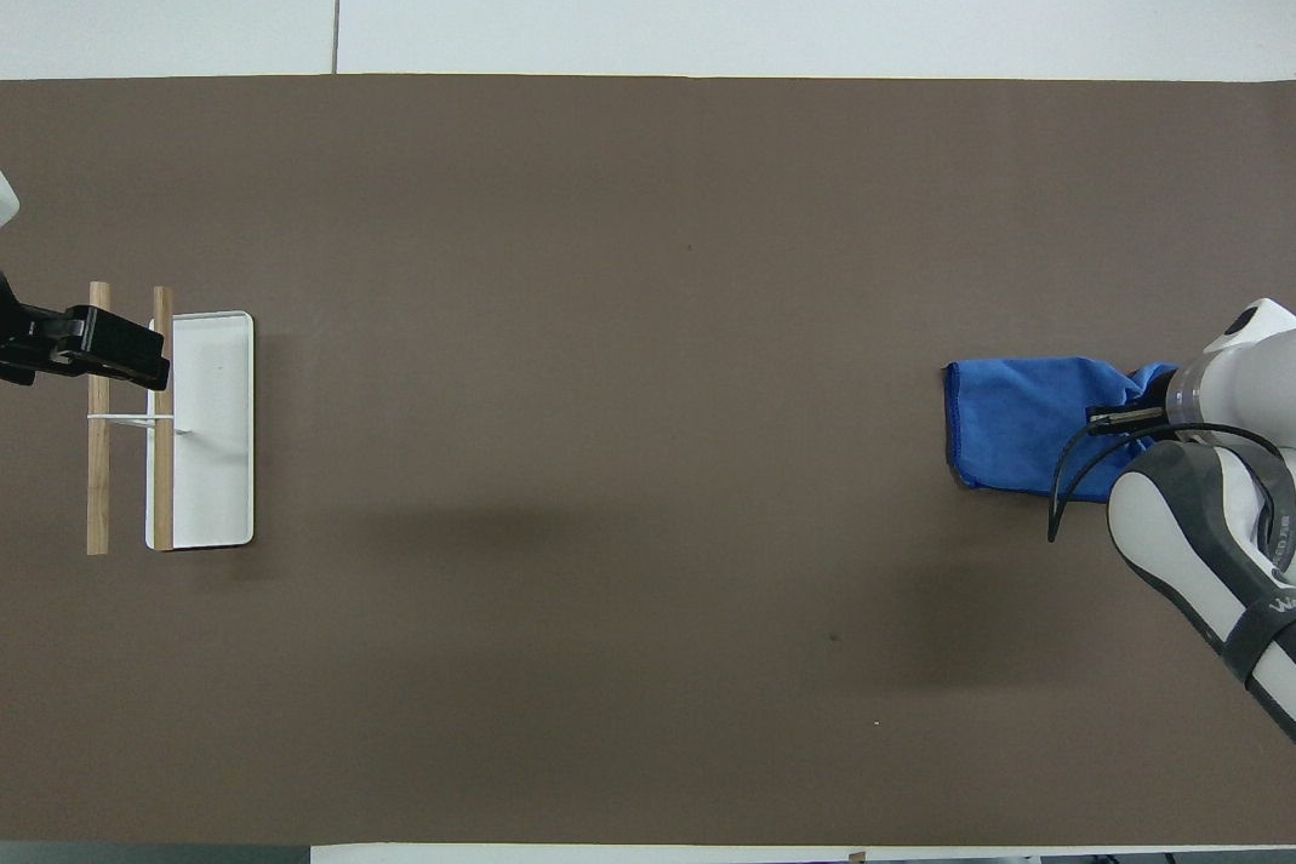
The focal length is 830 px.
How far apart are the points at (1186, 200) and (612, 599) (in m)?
0.74
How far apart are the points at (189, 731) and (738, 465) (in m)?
0.60
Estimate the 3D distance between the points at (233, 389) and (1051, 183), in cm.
88.3
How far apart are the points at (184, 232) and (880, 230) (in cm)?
73.9
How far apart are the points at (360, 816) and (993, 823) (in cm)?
62.0
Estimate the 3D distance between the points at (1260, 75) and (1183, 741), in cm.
71.2
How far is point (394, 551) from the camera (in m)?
0.84
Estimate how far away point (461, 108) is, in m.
0.89
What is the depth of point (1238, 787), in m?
0.82
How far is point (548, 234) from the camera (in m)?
0.88
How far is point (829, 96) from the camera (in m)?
0.89
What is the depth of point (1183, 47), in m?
0.91
